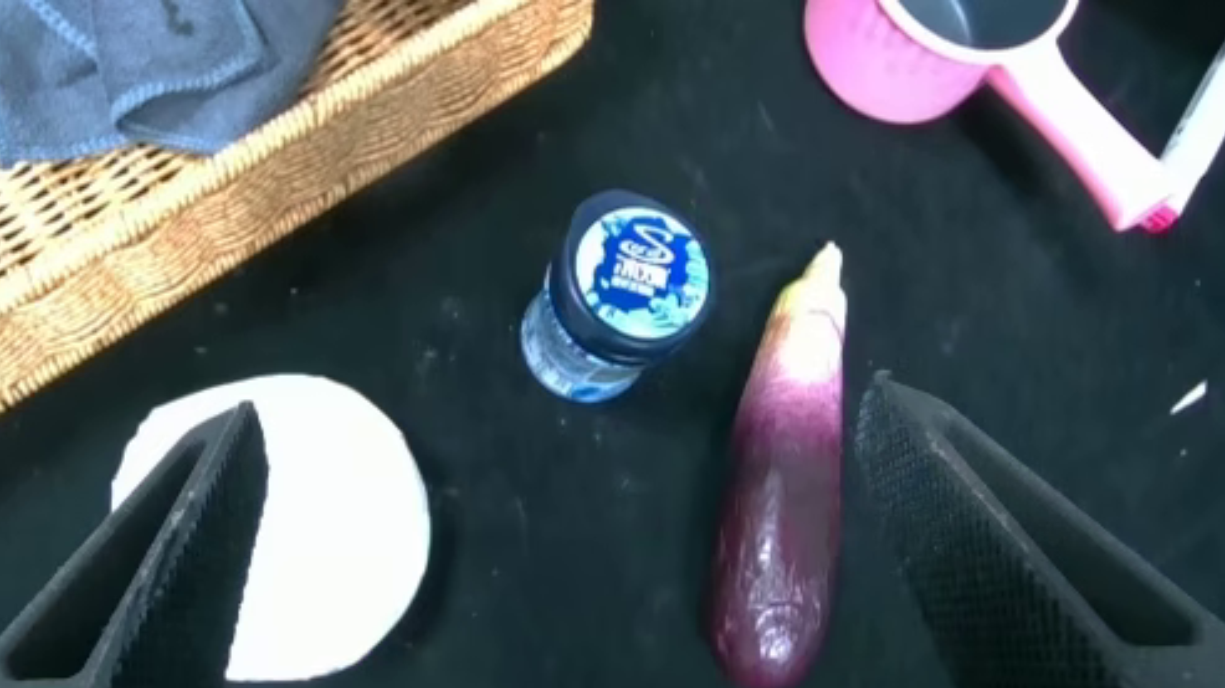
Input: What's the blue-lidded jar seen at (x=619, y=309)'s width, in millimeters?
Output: 44 mm
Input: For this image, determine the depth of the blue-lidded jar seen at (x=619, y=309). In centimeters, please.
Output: 22.7 cm
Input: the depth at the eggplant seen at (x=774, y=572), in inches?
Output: 10.4 in
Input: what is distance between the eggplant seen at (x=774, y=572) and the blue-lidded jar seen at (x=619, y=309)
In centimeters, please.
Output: 10.5 cm
